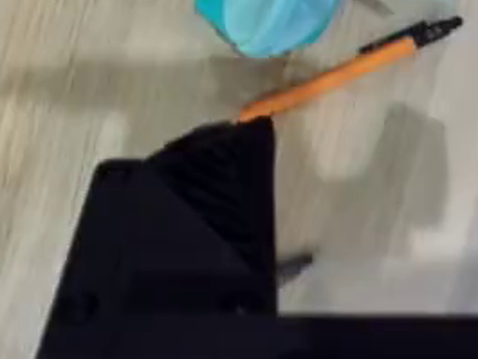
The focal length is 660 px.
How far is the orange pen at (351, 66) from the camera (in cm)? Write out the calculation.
Actual size ~ 14.7 cm
Endpoints: (237, 118), (461, 18)
Size in the image = sqrt((461 - 237)**2 + (118 - 18)**2) = 245 px
Distance = focal length * actual size / size in the image = 660 * 14.7 / 245 = 39.6 cm
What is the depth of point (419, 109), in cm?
39.9
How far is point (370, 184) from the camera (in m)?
0.394
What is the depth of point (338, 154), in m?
0.392
